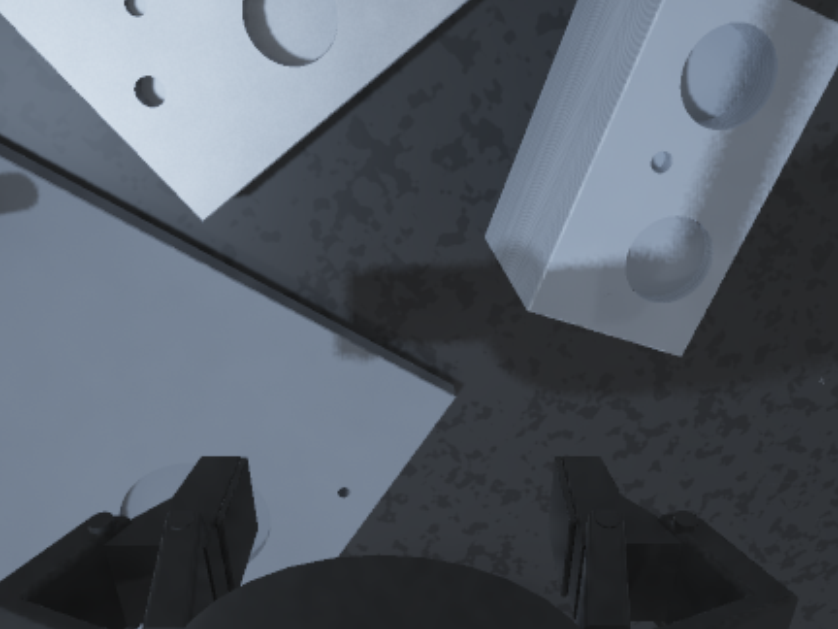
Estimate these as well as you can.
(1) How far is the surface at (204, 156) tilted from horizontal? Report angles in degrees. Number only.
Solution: 0
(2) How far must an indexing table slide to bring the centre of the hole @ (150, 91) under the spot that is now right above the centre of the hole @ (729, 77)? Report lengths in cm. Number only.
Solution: 14
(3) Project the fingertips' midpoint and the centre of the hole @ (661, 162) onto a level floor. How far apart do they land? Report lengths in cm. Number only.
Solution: 9
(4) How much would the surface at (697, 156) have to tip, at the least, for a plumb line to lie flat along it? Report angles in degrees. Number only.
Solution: 90
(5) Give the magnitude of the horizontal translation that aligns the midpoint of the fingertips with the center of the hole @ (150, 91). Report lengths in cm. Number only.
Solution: 10
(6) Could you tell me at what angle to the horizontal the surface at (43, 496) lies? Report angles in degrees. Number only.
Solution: 0
